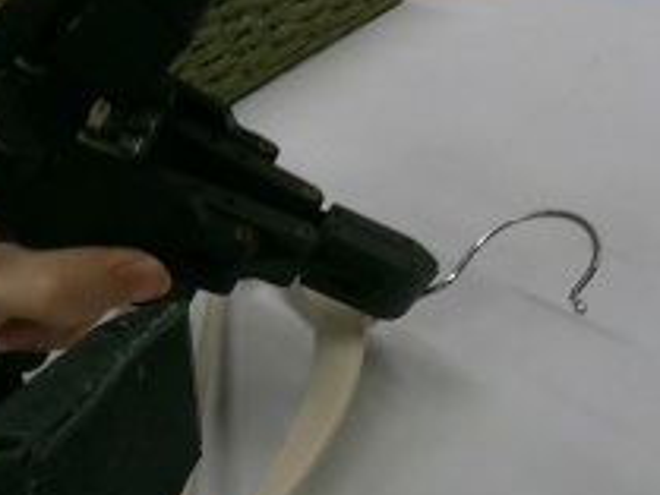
Q: For the log: distance between the point at <108, 234> and the point at <648, 130>?
a. 125 millimetres
b. 241 millimetres
A: b
Q: For the log: distance between the point at <241, 11> and the point at <17, 329>?
a. 61 millimetres
b. 299 millimetres
c. 104 millimetres
d. 176 millimetres
A: b
Q: For the log: distance between the point at <244, 152> and the point at <598, 272>?
a. 64 millimetres
b. 93 millimetres
c. 135 millimetres
d. 44 millimetres
A: c
Q: How far off is the point at <648, 130> from whoever took this picture?
a. 544 millimetres
b. 303 millimetres
A: b
Q: Determine whether the point at <108, 234> is positioned at a distance of less than 300 millimetres from the camera.
a. No
b. Yes
A: b
